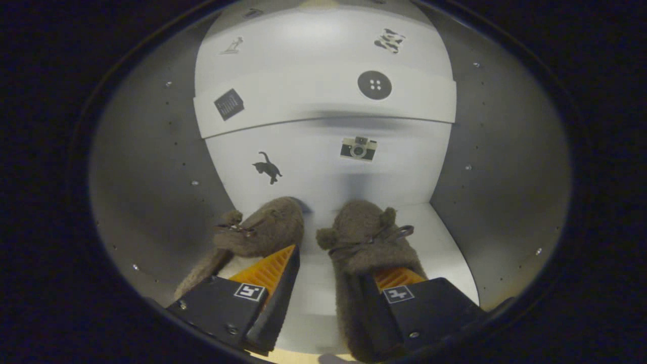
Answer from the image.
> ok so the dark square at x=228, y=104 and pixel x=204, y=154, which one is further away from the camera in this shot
pixel x=204, y=154
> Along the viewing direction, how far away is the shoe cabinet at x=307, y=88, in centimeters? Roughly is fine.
15
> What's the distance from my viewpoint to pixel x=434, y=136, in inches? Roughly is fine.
7
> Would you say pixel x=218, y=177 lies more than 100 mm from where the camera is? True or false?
true
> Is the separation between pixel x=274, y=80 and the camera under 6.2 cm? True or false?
false
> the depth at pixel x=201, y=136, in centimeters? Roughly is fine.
17
